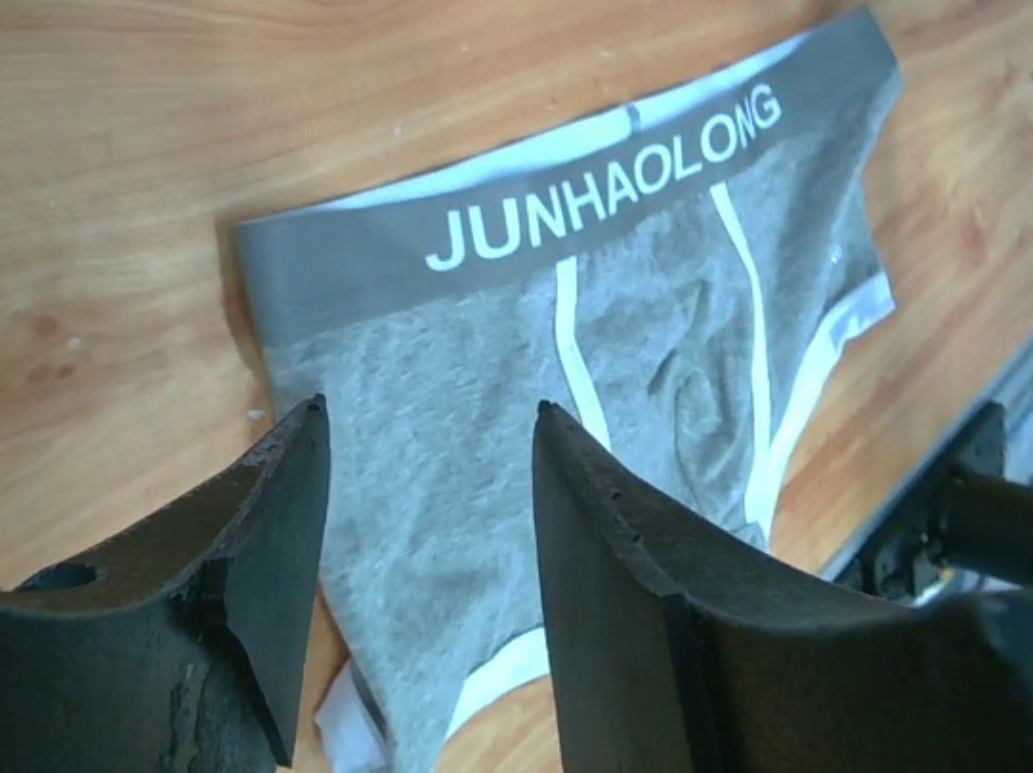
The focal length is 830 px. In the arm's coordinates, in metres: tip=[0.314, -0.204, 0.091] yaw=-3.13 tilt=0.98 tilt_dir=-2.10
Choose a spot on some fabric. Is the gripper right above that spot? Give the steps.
Fabric: at (623, 271)
Where the gripper would land: (234, 360)
Offset right in the image ~ 0.144 m
Offset up in the image ~ 0.020 m
Image right, in the arm's axes = (cos(yaw), sin(yaw)) = (cos(-3.13), sin(-3.13)) = (-1.000, -0.012)
Image up, in the arm's axes = (-sin(yaw), cos(yaw)) = (0.012, -1.000)
Move = offset right * image right + offset up * image up = 0.144 * (-1.000, -0.012) + 0.020 * (0.012, -1.000) = (-0.144, -0.022) m
New position = tip + move = (0.314, -0.204) + (-0.144, -0.022) = (0.170, -0.226) m
Length of the move = sqrt((-0.144)**2 + (-0.022)**2) = 0.146 m
Lined up (within 0.02 m)? 0.146 >= 0.02, so no
